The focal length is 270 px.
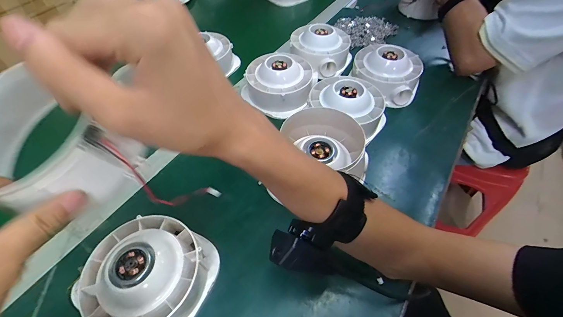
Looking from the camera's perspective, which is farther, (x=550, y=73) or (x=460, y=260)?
(x=550, y=73)

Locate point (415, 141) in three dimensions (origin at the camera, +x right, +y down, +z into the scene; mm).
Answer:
(238, -31, 475)

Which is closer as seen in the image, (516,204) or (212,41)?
(212,41)

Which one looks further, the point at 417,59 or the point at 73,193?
the point at 417,59

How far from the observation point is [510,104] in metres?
0.586

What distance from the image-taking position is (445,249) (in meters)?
0.256

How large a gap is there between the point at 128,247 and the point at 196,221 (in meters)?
0.100

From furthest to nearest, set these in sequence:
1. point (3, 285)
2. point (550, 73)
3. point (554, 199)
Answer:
point (554, 199) > point (550, 73) > point (3, 285)

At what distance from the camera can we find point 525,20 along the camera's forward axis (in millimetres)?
452

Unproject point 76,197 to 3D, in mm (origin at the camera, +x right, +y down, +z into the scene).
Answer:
(-140, 27, 184)

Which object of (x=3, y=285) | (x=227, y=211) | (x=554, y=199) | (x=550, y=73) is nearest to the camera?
(x=3, y=285)

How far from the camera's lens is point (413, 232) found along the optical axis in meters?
0.268

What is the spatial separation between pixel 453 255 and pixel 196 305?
283 mm

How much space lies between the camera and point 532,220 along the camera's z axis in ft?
3.815

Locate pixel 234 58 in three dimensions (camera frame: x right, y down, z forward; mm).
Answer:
(-109, -234, 626)

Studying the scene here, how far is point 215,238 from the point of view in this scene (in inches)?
14.70

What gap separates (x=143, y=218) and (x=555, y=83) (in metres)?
0.756

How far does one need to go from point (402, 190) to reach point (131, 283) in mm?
378

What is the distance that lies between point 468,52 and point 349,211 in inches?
18.53

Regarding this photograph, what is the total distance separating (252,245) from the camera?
0.365 meters

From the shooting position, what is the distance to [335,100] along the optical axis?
0.443 metres

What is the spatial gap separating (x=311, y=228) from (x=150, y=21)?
20.0 cm

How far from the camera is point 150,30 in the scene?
0.125 m
